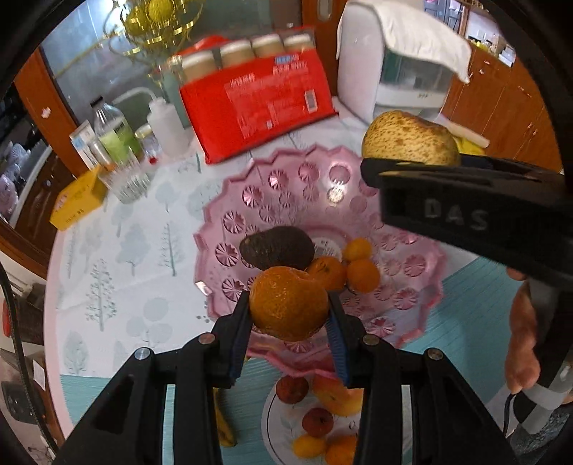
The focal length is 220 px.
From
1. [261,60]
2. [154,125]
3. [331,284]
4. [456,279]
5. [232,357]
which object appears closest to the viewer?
[232,357]

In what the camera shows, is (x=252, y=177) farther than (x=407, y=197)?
Yes

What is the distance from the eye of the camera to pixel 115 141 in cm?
31.5

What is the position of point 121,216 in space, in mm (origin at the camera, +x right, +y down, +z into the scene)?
(-311, -48, 332)

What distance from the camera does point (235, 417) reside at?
0.189 meters

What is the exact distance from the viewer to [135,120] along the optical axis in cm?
35.0

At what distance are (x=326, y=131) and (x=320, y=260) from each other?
0.302 meters

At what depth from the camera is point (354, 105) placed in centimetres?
40.2

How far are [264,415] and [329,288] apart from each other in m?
0.166

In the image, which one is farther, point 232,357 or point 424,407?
point 232,357

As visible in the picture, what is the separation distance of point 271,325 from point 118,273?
32.4 centimetres

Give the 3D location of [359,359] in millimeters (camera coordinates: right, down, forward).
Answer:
(26, 41, 67)

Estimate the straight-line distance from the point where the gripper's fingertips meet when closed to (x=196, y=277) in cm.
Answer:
10.8

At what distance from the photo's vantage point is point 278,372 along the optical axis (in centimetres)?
21.6

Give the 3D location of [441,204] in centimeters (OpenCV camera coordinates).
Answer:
(4.7, -1.2, 5.3)

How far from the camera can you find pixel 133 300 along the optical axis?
258 mm

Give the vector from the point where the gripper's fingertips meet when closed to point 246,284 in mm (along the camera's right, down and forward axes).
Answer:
(-42, 11, 102)

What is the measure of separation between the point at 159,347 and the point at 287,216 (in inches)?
9.71

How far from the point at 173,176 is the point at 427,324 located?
0.476 meters

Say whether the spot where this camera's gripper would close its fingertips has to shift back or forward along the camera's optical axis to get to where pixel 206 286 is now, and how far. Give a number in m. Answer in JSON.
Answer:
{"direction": "forward", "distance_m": 0.066}

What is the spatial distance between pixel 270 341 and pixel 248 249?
3.71 inches

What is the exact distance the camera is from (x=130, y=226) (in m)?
0.319

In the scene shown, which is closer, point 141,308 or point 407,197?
point 407,197

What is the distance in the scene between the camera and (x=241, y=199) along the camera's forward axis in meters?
0.267

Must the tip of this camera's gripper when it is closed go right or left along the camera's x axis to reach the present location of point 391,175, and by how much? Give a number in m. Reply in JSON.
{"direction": "right", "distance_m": 0.036}

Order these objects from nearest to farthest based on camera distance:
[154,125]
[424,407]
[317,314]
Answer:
1. [424,407]
2. [317,314]
3. [154,125]

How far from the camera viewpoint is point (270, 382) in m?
0.211
